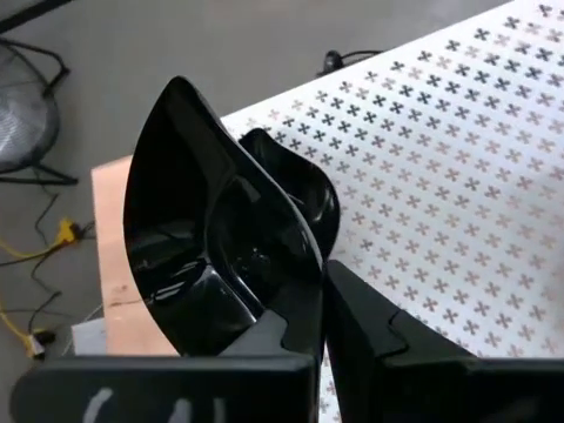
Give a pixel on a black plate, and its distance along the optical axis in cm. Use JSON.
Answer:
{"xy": [226, 264], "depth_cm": 13.7}

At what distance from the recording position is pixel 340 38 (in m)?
1.315

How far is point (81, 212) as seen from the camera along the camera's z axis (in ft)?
5.031

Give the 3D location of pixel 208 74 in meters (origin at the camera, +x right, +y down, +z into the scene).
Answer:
(-0.280, -0.525, 1.470)

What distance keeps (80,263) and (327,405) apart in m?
1.524

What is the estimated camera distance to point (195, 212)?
5.63 inches

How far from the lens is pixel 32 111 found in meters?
1.473

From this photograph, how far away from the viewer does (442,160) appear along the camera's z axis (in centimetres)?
21.2

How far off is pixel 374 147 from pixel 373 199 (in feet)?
0.102

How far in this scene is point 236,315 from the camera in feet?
0.447

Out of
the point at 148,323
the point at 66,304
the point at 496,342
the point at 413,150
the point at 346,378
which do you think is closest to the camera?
the point at 346,378

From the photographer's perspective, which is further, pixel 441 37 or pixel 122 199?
pixel 122 199

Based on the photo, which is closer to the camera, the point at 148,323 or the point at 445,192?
the point at 445,192

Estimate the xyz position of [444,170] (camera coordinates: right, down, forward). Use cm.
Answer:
(9.1, -2.3, 21.1)

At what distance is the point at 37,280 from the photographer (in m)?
1.553

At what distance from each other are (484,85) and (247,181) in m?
0.160

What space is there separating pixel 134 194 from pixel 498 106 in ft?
0.632

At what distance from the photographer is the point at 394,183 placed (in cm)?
21.9
